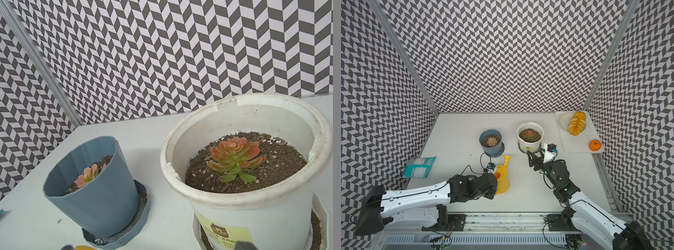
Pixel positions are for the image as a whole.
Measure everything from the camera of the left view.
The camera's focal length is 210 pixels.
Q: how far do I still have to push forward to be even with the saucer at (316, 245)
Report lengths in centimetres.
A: 9.6 centimetres from the fingertips.
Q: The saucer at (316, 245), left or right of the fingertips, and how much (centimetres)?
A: About 19.5 centimetres to the right, I think.
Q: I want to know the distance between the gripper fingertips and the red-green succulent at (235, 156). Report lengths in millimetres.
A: It's 184 millimetres.
